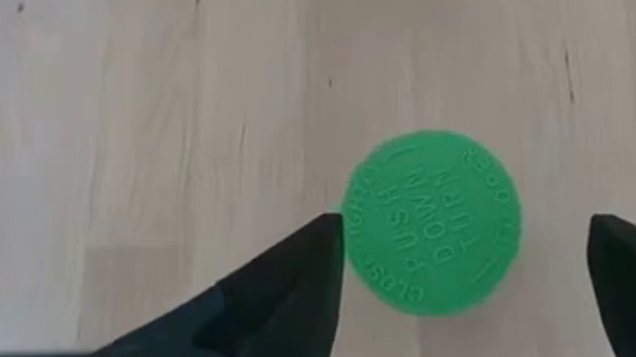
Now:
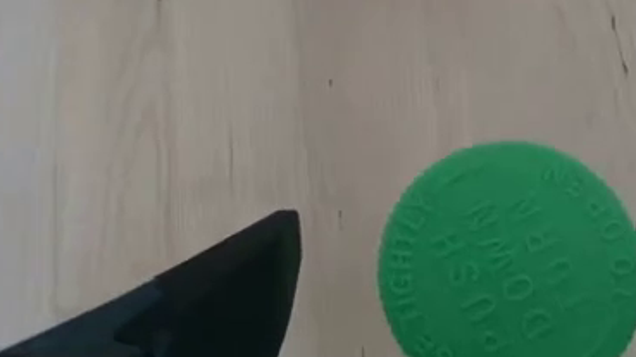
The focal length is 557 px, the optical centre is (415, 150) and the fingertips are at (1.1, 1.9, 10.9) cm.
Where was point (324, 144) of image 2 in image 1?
[320, 133]
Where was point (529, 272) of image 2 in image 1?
[443, 220]
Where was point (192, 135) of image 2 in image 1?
[213, 118]
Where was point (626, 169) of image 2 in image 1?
[563, 177]
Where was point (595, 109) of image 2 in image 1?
[543, 126]
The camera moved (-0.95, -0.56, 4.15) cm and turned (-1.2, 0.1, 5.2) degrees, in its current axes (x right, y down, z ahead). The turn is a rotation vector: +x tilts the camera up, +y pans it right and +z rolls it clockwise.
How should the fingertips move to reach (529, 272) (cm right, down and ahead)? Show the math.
Same point in image 1: (443, 220)
Lens distortion: small
Without the rotation = (443, 220) rotated by (1.2, -0.1, -5.2) degrees = (448, 205)
Disparity in x = 448 − 529 = -81 px
Pixels from centre = 448 − 415 = 33 px
Depth = (focal length × move right − pixels from centre × move ahead) ÷ disparity = (557 × (-0.95) − 33 × 4.15) ÷ (-81) = (-529.15 − 136.95) ÷ (-81) = -666.1 ÷ (-81) = 8.2 cm
Right of the camera = (x − centre x) × depth ÷ focal length = (529 − 415) × 8.2 ÷ 557 = 1.7 cm
Down from the camera = (y − centre y) × depth ÷ focal length = (272 − 150) × 8.2 ÷ 557 = 1.8 cm
From the fingertips = (right, down, depth) − fingertips = (1.7, 1.8, 8.2) − (1.1, 1.9, 10.9) = (0.6, -0.1, -2.7) cm
If I closed now, would that point be between the fingertips? maybe
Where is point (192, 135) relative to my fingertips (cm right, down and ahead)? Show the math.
Same point in image 1: (213, 118)
Lens distortion: small
Without the rotation = (213, 118) rotated by (1.2, -0.1, -5.2) degrees = (209, 125)
Disparity in x = 209 − 192 = 17 px
Pixels from centre = 209 − 415 = -206 px
Depth = (focal length × move right − pixels from centre × move ahead) ÷ disparity = (557 × (-0.95) − (-206) × 4.15) ÷ 17 = (-529.15 − (-854.9)) ÷ 17 = 325.75 ÷ 17 = 19.2 cm
Right of the camera = (x − centre x) × depth ÷ focal length = (192 − 415) × 19.2 ÷ 557 = -7.7 cm
Down from the camera = (y − centre y) × depth ÷ focal length = (135 − 150) × 19.2 ÷ 557 = -0.5 cm
From the fingertips = (right, down, depth) − fingertips = (-7.7, -0.5, 19.2) − (1.1, 1.9, 10.9) = (-8.8, -2.4, 8.3) cm
If I closed now, would that point be between the fingertips? no
